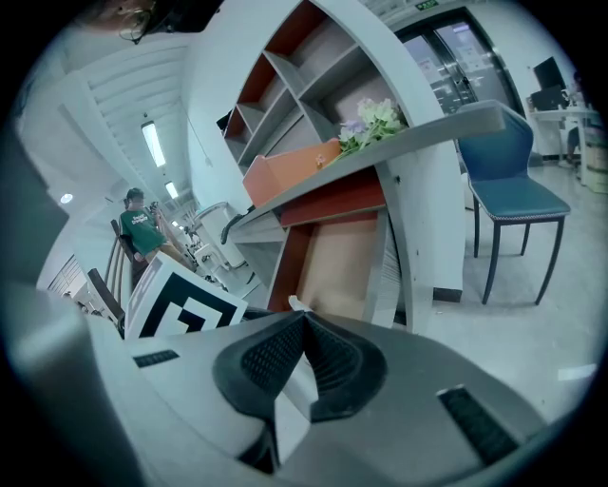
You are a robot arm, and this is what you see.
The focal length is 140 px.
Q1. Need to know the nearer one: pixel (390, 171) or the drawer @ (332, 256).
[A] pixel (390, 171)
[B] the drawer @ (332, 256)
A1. [A] pixel (390, 171)

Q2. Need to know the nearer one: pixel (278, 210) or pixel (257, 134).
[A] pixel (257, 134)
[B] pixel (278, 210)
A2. [B] pixel (278, 210)

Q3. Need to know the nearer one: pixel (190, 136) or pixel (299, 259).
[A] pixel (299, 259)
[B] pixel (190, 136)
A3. [A] pixel (299, 259)

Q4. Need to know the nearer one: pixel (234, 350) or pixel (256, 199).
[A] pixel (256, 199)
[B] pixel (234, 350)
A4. [B] pixel (234, 350)

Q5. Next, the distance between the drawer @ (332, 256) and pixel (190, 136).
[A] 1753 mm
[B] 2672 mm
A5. [B] 2672 mm

